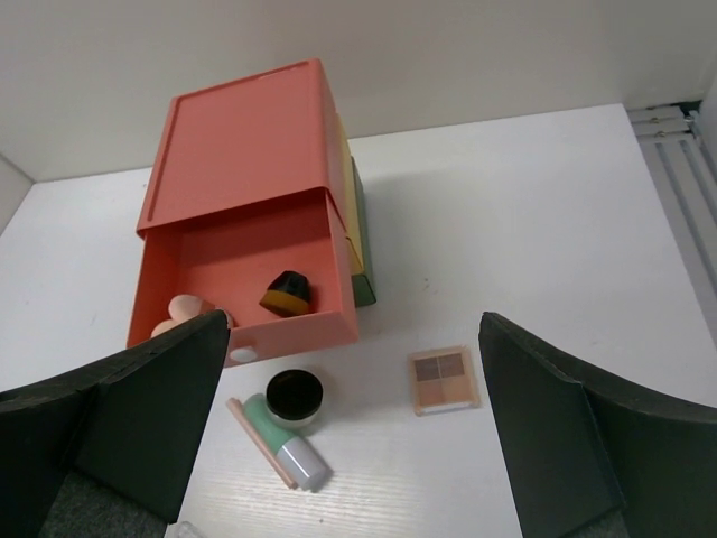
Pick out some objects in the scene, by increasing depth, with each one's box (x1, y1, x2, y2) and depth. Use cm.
1. red drawer box: [128, 189, 358, 359], 44.4 cm
2. green silver bottle: [243, 393, 330, 490], 45.1 cm
3. eyeshadow palette: [409, 346, 479, 416], 47.7 cm

